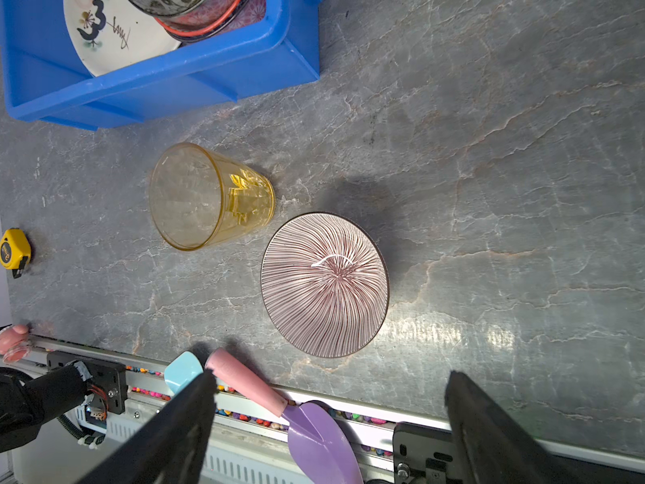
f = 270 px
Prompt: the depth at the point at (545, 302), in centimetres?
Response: 21.0 cm

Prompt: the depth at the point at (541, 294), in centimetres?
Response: 21.1 cm

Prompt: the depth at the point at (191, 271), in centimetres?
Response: 35.9 cm

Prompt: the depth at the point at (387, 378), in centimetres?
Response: 26.6 cm

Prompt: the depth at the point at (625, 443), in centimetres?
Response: 19.9 cm

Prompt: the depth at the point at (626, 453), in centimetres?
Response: 20.0 cm

